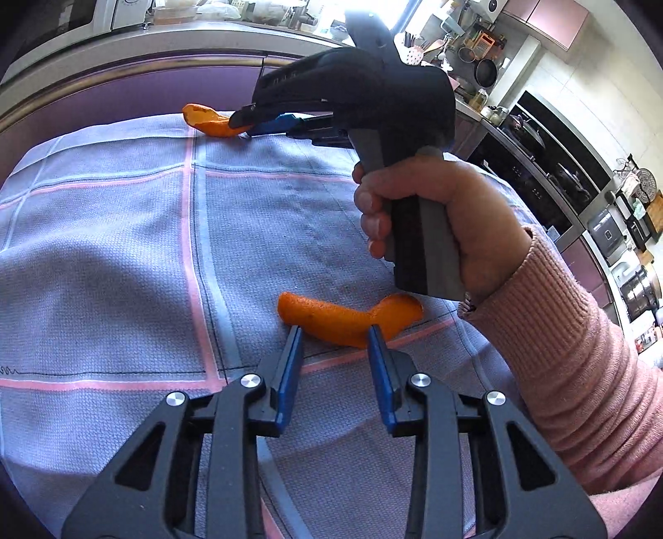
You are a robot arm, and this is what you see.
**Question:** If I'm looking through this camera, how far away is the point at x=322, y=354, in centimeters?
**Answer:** 12.9 centimeters

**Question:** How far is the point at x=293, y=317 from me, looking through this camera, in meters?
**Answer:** 0.126 meters

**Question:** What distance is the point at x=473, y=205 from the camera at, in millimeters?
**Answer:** 112 millimeters

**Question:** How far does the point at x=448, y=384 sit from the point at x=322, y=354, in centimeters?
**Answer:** 9.1 centimeters

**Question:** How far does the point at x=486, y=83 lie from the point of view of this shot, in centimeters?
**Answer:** 133.4 centimeters

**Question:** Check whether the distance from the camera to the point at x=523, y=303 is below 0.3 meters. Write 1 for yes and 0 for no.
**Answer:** 1

